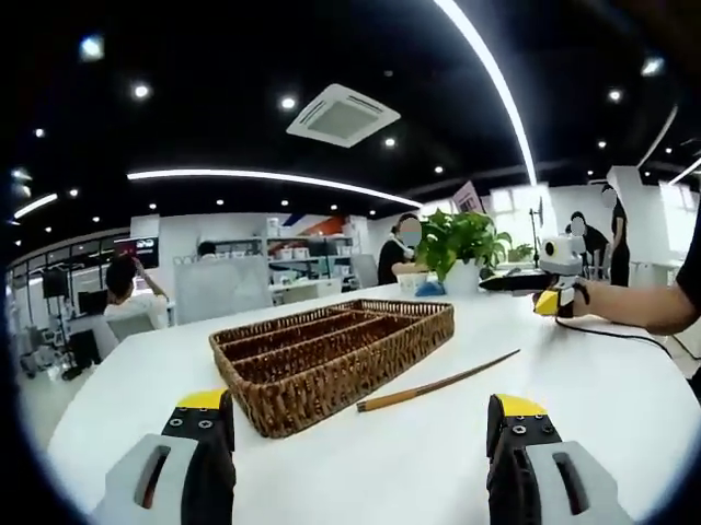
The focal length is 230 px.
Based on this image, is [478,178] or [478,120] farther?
[478,178]

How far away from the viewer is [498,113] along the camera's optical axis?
77.37 inches

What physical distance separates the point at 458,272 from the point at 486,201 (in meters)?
4.459

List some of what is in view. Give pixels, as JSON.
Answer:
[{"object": "white table", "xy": [592, 393]}, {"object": "wicker tray", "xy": [328, 357]}]

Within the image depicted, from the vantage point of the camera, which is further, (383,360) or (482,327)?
(482,327)

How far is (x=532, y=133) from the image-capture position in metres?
2.164

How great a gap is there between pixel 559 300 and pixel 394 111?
2.689 m

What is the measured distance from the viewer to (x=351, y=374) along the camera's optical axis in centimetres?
20.5

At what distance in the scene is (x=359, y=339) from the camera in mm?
327

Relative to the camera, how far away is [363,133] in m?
2.374

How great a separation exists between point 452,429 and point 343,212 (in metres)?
5.675

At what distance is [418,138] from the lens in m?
2.779

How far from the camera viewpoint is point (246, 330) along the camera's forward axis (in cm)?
35.7

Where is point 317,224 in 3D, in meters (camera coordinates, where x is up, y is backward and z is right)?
(1.346, -5.253, -1.045)

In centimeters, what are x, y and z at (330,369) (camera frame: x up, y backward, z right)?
(-7.5, -19.0, -2.7)

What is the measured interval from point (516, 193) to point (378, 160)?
2.910 m

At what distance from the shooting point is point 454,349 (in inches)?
12.04
